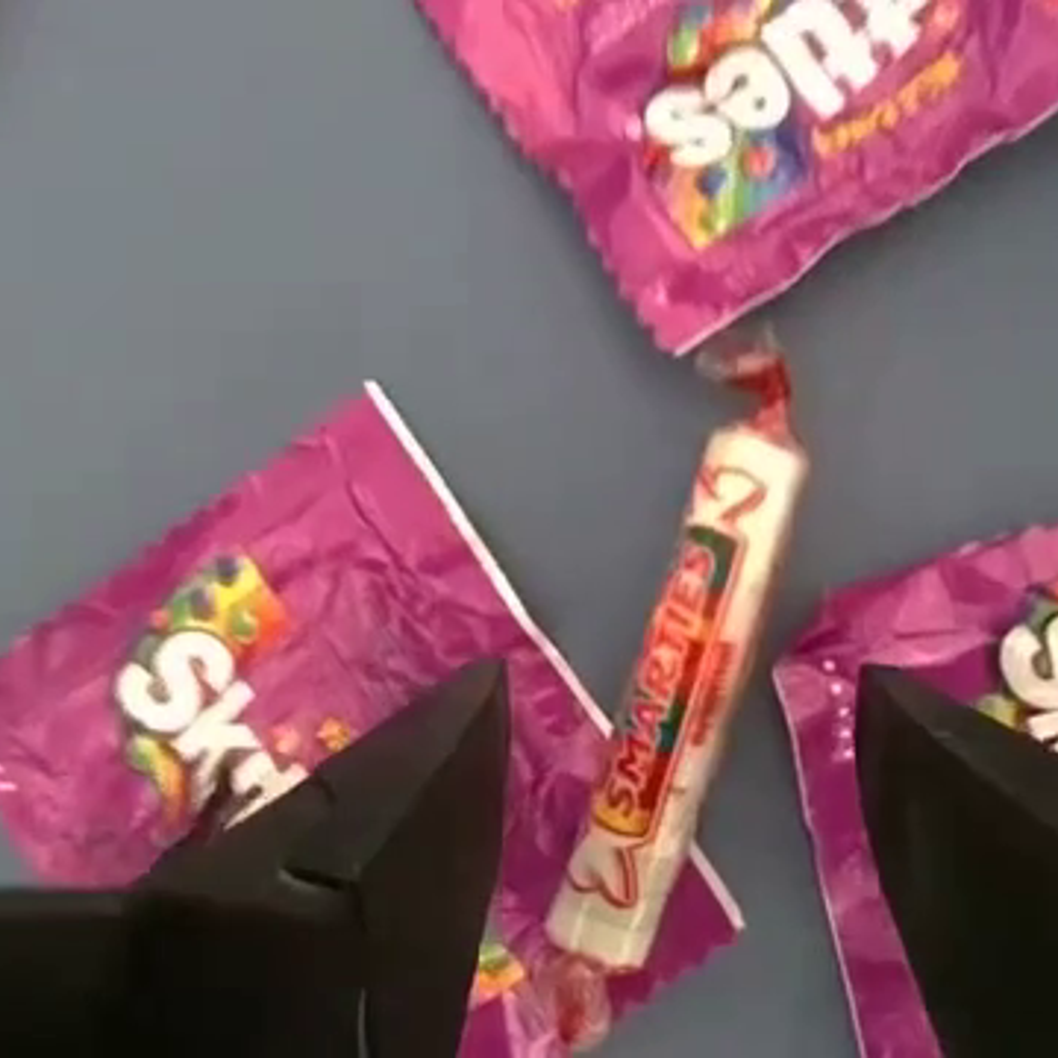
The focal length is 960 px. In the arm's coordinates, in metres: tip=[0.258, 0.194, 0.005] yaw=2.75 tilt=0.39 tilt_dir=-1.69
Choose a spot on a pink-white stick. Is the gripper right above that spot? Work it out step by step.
Pink-white stick: at (677, 700)
Where the gripper would land: (694, 695)
Offset right in the image ≈ -0.002 m
Offset up in the image ≈ -0.001 m
Image right, in the arm's axes = (cos(yaw), sin(yaw)) = (cos(2.75), sin(2.75)) = (-0.924, 0.382)
Image up, in the arm's axes = (-sin(yaw), cos(yaw)) = (-0.382, -0.924)
Move = offset right × image right + offset up × image up = -0.002 × (-0.924, 0.382) + (-0.001) × (-0.382, -0.924) = (0.002, 0.000) m
New position = tip + move = (0.258, 0.194) + (0.002, 0.000) = (0.260, 0.194) m
Distance to move = √(0.002² + 0.000²) = 0.002 m
Lined up (within 0.02 m)? 0.002 < 0.02, so yes
